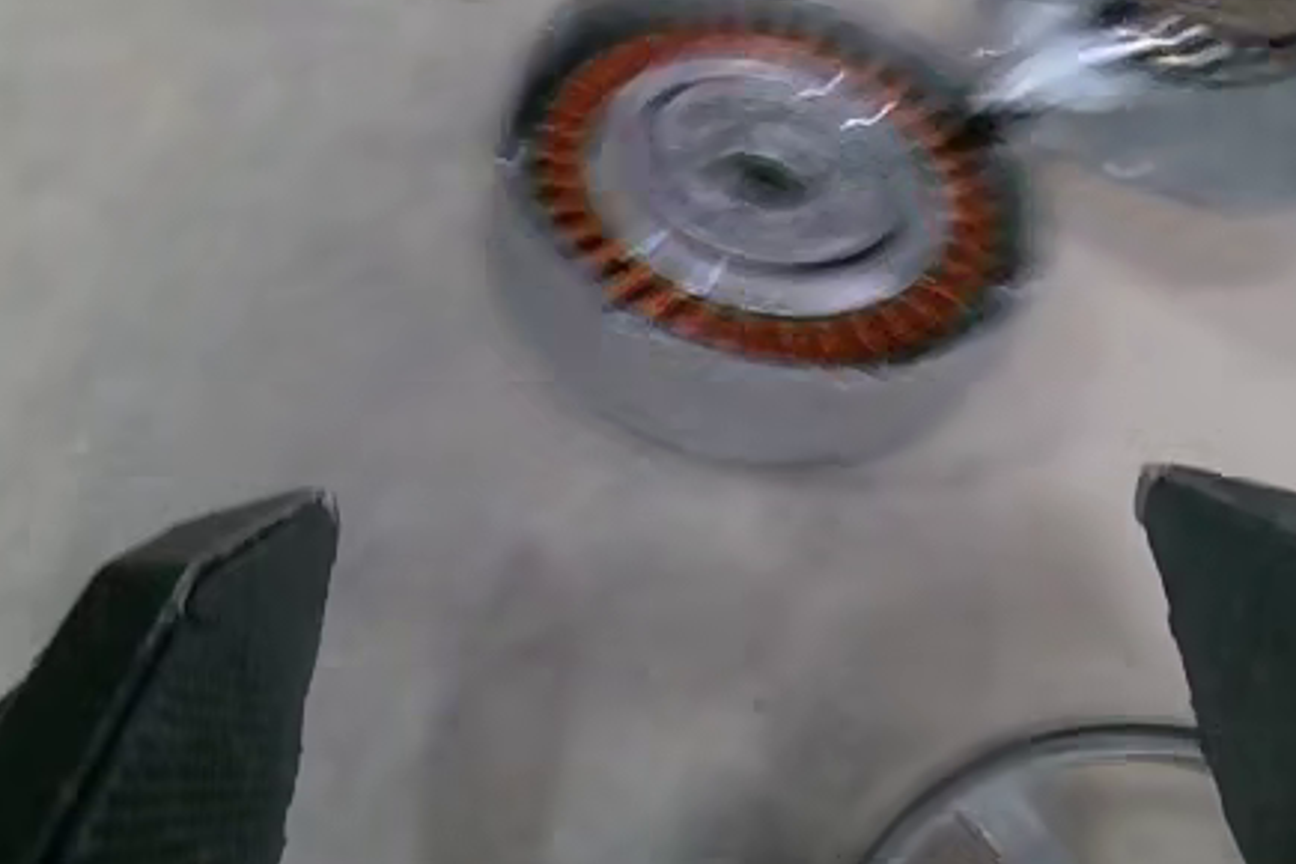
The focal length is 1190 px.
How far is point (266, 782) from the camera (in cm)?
8.4
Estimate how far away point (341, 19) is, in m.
0.218
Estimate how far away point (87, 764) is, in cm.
6.1
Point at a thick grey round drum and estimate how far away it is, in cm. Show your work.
Pixel: (758, 213)
Opposite edges: (512, 115), (988, 336)
Apparent size = √((988 - 512)² + (336 - 115)²) = 525 px
Real size ≈ 8.0 cm
Depth = focal length × real size / apparent size = 1190 × 8.0 / 525 = 18.1 cm
